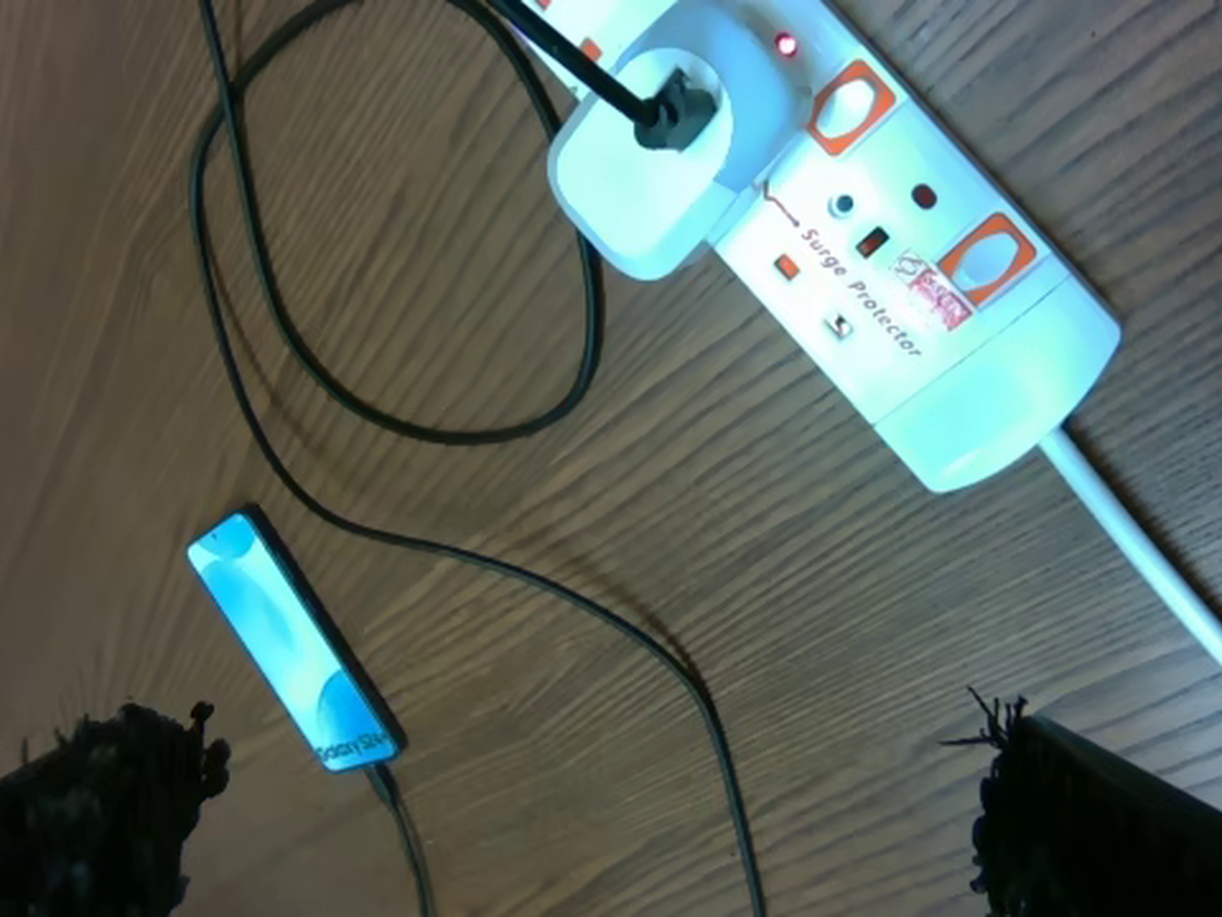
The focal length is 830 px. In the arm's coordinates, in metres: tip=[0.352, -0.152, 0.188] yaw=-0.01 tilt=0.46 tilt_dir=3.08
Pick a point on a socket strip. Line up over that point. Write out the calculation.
Socket strip: at (912, 281)
Going straight down, the gripper lands at: (870, 365)
Error right in the picture ≈ 0.008 m
Error up in the picture ≈ 0.025 m
Picture right, in the arm's axes = (cos(yaw), sin(yaw)) = (cos(-0.01), sin(-0.01)) = (1.000, -0.010)
Picture up, in the arm's axes = (-sin(yaw), cos(yaw)) = (0.010, 1.000)
Move = error right × picture right + error up × picture up = 0.008 × (1.000, -0.010) + 0.025 × (0.010, 1.000) = (0.008, 0.025) m
Goal = tip + move = (0.352, -0.152) + (0.008, 0.025) = (0.360, -0.127) m
Distance to move = √(0.008² + 0.025²) = 0.026 m
Lined up already (within 0.02 m)? 0.026 ≥ 0.02, so no
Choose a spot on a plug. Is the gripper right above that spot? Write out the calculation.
Plug: at (670, 108)
Going straight down, the gripper lands at: (870, 365)
Error right in the picture ≈ -0.049 m
Error up in the picture ≈ 0.068 m
Picture right, in the arm's axes = (cos(yaw), sin(yaw)) = (cos(-0.01), sin(-0.01)) = (1.000, -0.010)
Picture up, in the arm's axes = (-sin(yaw), cos(yaw)) = (0.010, 1.000)
Move = error right × picture right + error up × picture up = -0.049 × (1.000, -0.010) + 0.068 × (0.010, 1.000) = (-0.048, 0.068) m
Goal = tip + move = (0.352, -0.152) + (-0.048, 0.068) = (0.304, -0.084) m
Distance to move = √((-0.048)² + 0.068²) = 0.083 m
Lined up (within 0.02 m)? 0.083 ≥ 0.02, so no
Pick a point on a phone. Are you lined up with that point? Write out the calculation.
Phone: at (291, 640)
Going straight down, the gripper lands at: (870, 365)
Error right in the picture ≈ -0.285 m
Error up in the picture ≈ -0.203 m
Picture right, in the arm's axes = (cos(yaw), sin(yaw)) = (cos(-0.01), sin(-0.01)) = (1.000, -0.010)
Picture up, in the arm's axes = (-sin(yaw), cos(yaw)) = (0.010, 1.000)
Move = error right × picture right + error up × picture up = -0.285 × (1.000, -0.010) + (-0.203) × (0.010, 1.000) = (-0.287, -0.200) m
Goal = tip + move = (0.352, -0.152) + (-0.287, -0.200) = (0.065, -0.352) m
Distance to move = √((-0.287)² + (-0.200)²) = 0.350 m
Lined up (within 0.02 m)? 0.350 ≥ 0.02, so no
